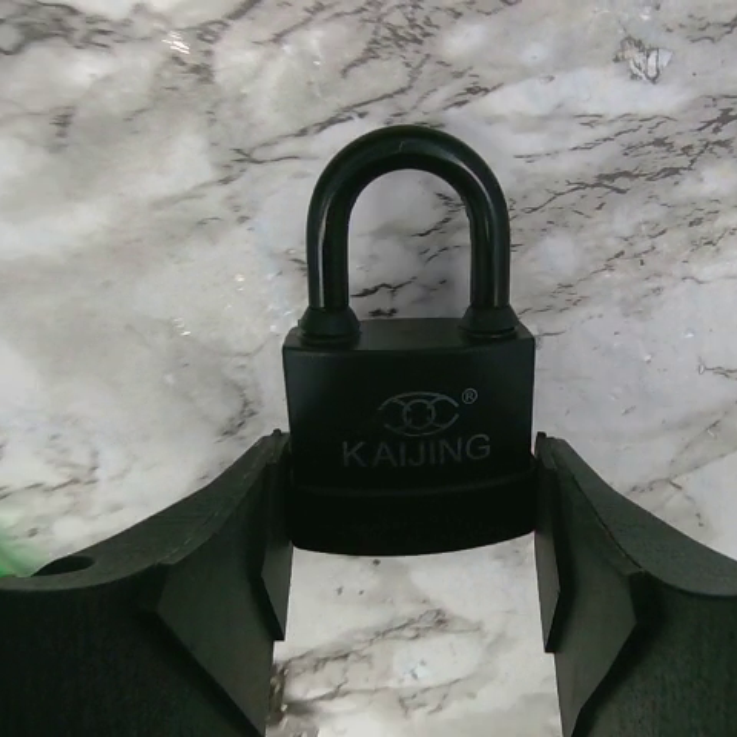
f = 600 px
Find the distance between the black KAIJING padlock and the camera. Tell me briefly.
That's 12.2 cm.
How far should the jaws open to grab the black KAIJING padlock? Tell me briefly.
It's about 5.1 cm across.
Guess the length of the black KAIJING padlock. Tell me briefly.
8.7 cm, roughly.
